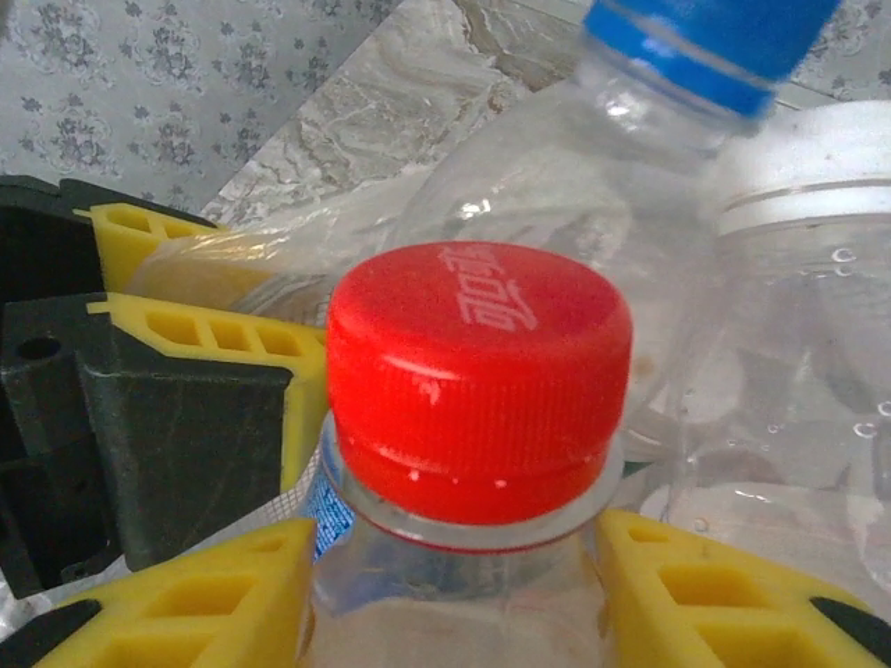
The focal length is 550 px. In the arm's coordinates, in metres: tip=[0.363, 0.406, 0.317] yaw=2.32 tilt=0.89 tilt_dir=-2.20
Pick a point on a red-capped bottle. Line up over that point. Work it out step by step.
Red-capped bottle: at (474, 377)
Spot straight below the gripper: (453, 540)
Offset right in the picture ~ 0.011 m
Offset up in the picture ~ 0.015 m
Picture right, in the arm's axes = (cos(yaw), sin(yaw)) = (cos(2.32), sin(2.32)) = (-0.681, 0.732)
Picture up, in the arm's axes = (-sin(yaw), cos(yaw)) = (-0.732, -0.681)
Move = offset right * picture right + offset up * picture up = 0.011 * (-0.681, 0.732) + 0.015 * (-0.732, -0.681) = (-0.018, -0.002) m
Goal = tip + move = (0.363, 0.406) + (-0.018, -0.002) = (0.345, 0.404) m
Distance to move = sqrt((-0.018)**2 + (-0.002)**2) = 0.018 m
Lined up to begin with (within 0.02 m)? 0.018 < 0.02, so yes
